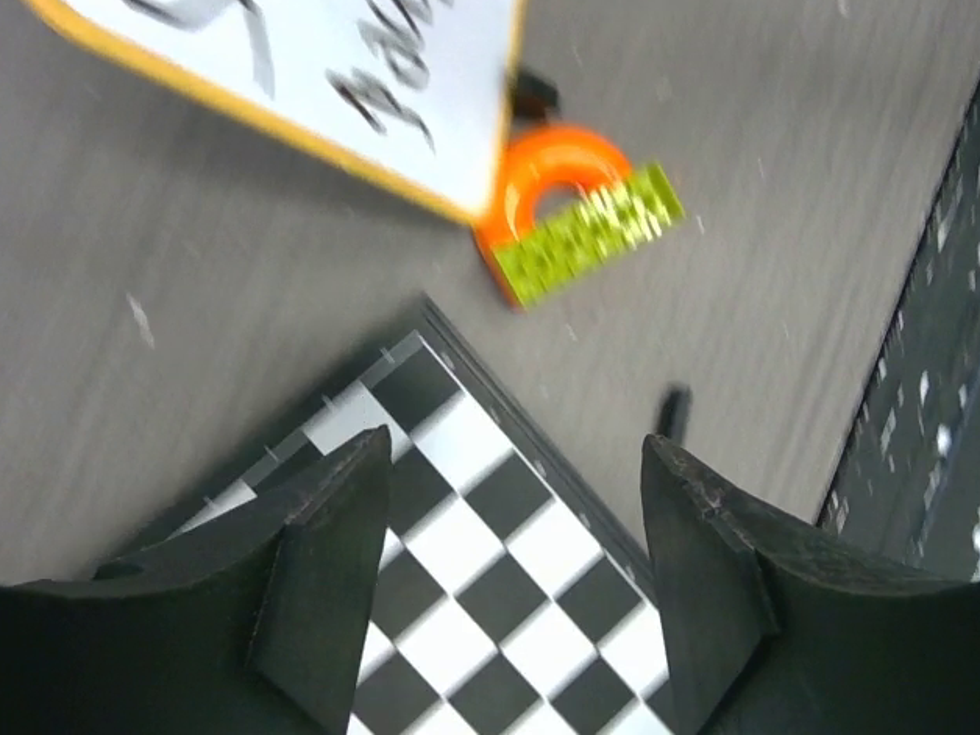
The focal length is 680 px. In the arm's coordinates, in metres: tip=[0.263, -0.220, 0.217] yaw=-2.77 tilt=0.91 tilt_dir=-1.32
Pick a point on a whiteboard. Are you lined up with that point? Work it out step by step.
Whiteboard: pixel (362, 71)
Going straight down, the gripper lands at: (466, 413)
Offset right in the image ≈ -0.043 m
Offset up in the image ≈ 0.130 m
Image right, in the arm's axes = (cos(yaw), sin(yaw)) = (cos(-2.77), sin(-2.77)) = (-0.932, -0.363)
Image up, in the arm's axes = (-sin(yaw), cos(yaw)) = (0.363, -0.932)
Move = offset right * image right + offset up * image up = -0.043 * (-0.932, -0.363) + 0.130 * (0.363, -0.932) = (0.087, -0.106) m
New position = tip + move = (0.263, -0.220) + (0.087, -0.106) = (0.350, -0.326) m
Length of the move = sqrt(0.087^2 + (-0.106)^2) = 0.137 m
Lined up (within 0.02 m)? 0.137 >= 0.02, so no
